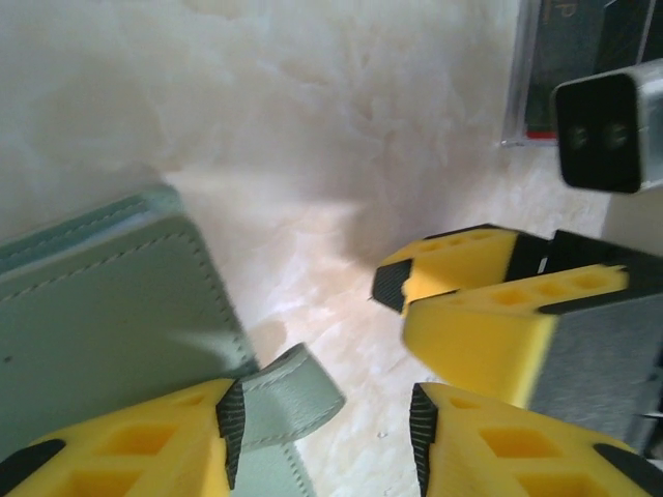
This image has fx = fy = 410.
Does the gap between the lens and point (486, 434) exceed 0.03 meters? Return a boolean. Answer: true
